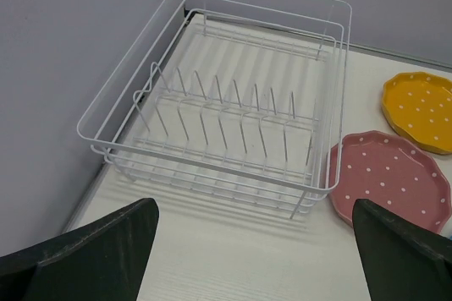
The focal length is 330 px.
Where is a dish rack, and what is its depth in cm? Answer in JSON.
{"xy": [234, 117], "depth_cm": 55.8}
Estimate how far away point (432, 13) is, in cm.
65.0
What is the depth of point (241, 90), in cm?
59.5
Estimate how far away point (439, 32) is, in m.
0.68
